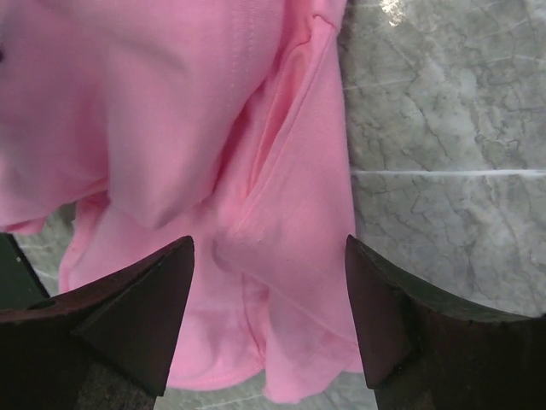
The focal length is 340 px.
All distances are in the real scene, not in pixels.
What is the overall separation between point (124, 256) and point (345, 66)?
5.92 inches

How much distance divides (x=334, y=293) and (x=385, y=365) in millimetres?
67

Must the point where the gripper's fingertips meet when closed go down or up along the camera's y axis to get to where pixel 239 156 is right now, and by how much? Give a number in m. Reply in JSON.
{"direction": "up", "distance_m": 0.039}

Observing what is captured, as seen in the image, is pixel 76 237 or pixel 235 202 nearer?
pixel 235 202

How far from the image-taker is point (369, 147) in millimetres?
163

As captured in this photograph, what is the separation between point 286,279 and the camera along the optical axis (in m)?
0.153

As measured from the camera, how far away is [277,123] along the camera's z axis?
5.58 inches

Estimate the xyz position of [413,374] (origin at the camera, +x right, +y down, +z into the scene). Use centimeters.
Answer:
(2.9, 3.7, 7.2)

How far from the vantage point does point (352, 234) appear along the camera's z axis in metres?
0.154

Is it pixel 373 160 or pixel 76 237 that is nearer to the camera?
pixel 373 160

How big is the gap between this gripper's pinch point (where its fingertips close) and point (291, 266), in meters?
0.014

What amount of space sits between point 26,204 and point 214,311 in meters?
0.115

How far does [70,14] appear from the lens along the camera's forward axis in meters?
0.130

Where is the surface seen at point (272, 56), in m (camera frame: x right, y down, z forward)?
(-0.003, -0.056, 0.129)

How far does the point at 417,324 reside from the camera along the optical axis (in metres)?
0.069

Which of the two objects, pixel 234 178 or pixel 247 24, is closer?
pixel 247 24

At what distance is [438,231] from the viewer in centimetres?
16.5

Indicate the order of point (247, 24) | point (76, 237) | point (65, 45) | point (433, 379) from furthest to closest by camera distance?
point (76, 237), point (65, 45), point (247, 24), point (433, 379)

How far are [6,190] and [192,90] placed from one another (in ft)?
0.410

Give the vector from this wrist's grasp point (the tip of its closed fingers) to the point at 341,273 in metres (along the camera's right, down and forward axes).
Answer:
(0.034, 0.014, 0.006)

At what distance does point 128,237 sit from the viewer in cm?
17.9

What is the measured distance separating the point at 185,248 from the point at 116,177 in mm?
50

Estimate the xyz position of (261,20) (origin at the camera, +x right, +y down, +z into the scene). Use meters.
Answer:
(-0.006, -0.065, 0.118)

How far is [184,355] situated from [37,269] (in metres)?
0.156

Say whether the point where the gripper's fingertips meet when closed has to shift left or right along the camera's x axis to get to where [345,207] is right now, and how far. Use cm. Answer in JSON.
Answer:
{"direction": "right", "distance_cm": 3.5}

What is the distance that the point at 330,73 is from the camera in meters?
0.133

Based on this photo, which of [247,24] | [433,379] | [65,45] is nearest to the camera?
[433,379]
